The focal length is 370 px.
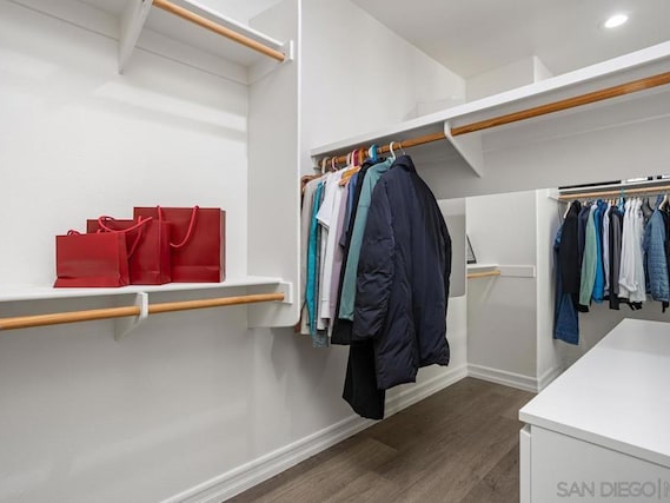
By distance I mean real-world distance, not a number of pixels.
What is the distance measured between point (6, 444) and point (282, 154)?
1384 millimetres

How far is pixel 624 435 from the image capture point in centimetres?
77

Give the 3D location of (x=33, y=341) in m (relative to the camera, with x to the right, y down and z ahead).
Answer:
(-0.99, 0.29, 1.21)

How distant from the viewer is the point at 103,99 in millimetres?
1369

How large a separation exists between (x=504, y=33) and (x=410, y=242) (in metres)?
2.03

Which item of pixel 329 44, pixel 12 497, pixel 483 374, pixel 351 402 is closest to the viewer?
pixel 12 497

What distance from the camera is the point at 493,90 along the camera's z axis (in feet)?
10.3

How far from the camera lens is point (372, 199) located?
59.0 inches

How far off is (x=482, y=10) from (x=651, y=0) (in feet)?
3.16

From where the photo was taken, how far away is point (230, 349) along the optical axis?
171cm

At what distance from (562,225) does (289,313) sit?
7.05ft

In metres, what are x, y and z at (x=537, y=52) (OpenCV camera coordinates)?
(1.54, -1.51, 2.84)

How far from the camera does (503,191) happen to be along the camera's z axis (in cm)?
179

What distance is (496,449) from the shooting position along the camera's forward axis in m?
2.09

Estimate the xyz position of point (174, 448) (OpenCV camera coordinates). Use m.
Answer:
(-0.66, 0.81, 1.53)

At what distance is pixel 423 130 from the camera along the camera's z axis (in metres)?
1.66

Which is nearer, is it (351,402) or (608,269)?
(351,402)

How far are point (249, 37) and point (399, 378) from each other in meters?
1.46

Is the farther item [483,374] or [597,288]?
[483,374]

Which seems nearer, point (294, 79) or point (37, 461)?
point (37, 461)

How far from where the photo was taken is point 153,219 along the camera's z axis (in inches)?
49.1

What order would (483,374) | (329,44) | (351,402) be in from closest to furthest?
(351,402) < (329,44) < (483,374)

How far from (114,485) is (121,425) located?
22 centimetres
